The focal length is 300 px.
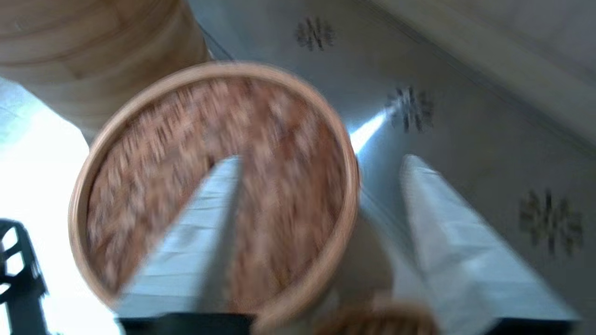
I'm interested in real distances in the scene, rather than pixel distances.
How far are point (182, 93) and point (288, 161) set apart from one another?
0.15m

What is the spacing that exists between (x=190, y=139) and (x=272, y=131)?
81 mm

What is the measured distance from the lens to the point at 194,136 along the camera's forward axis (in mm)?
293

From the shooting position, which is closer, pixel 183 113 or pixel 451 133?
pixel 183 113

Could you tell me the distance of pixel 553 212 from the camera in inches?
15.76

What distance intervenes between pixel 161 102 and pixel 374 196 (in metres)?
0.31

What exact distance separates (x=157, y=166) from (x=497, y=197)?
1.437 feet

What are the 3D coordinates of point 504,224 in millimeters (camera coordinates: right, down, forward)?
(279, 76, 402)

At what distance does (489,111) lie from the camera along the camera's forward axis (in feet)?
1.58

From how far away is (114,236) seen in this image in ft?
0.88

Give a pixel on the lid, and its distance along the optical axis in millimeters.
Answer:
(286, 180), 270 millimeters

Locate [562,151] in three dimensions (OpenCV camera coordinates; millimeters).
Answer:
(387, -25, 436)

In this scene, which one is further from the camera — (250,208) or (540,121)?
(540,121)

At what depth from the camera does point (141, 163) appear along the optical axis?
0.944ft

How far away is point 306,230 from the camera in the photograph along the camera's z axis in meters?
0.26

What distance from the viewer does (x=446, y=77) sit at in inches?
20.67

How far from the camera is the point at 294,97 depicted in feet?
1.01
